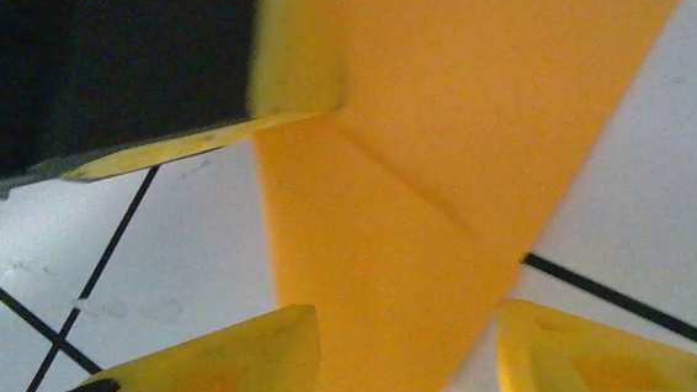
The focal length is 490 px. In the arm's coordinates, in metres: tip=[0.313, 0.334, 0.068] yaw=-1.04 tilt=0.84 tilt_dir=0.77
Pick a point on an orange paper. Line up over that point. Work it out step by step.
Orange paper: pixel (494, 21)
Spot straight below the gripper: (452, 327)
Gap right in the picture ≈ 0.021 m
Gap up in the picture ≈ 0.098 m
Picture right, in the arm's axes = (cos(yaw), sin(yaw)) = (cos(-1.04), sin(-1.04)) = (0.506, -0.862)
Picture up, in the arm's axes = (-sin(yaw), cos(yaw)) = (0.862, 0.506)
Move = gap right × picture right + gap up × picture up = 0.021 × (0.506, -0.862) + 0.098 × (0.862, 0.506) = (0.095, 0.031) m
New position = tip + move = (0.313, 0.334) + (0.095, 0.031) = (0.408, 0.365) m
Length of the move = √(0.095² + 0.031²) = 0.100 m
Lined up to begin with (within 0.02 m)? 0.100 ≥ 0.02, so no
